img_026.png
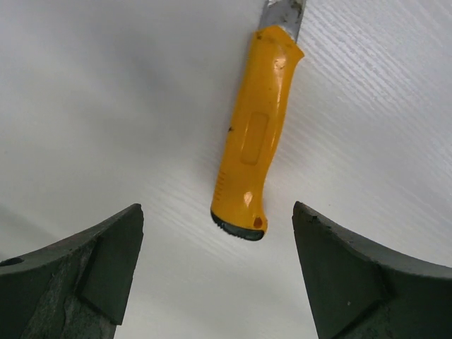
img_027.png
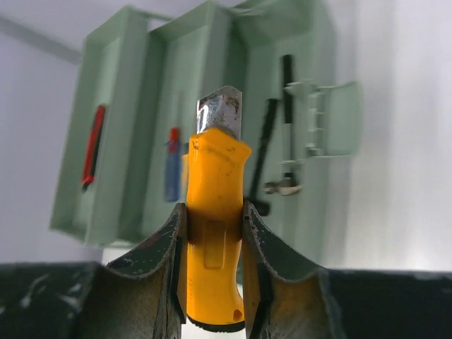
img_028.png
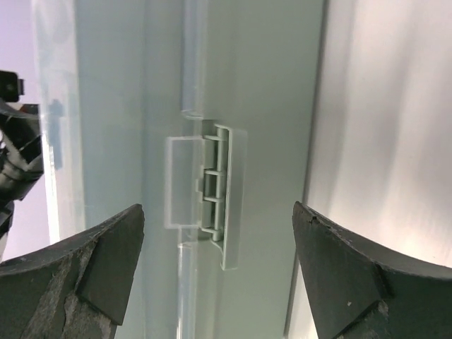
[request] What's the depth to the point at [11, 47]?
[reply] 628 mm
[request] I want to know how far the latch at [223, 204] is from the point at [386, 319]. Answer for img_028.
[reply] 141 mm
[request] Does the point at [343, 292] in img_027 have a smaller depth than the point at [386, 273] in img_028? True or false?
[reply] true
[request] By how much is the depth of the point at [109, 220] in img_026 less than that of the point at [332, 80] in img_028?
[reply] 98 mm
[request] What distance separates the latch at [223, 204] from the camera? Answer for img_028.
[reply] 201 mm
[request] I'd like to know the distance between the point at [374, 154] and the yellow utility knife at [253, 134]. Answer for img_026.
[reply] 80 mm
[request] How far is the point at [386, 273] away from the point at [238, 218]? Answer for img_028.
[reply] 141 mm
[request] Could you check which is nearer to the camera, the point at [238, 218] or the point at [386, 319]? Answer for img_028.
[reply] the point at [386, 319]
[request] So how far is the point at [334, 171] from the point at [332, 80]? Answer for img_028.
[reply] 70 mm
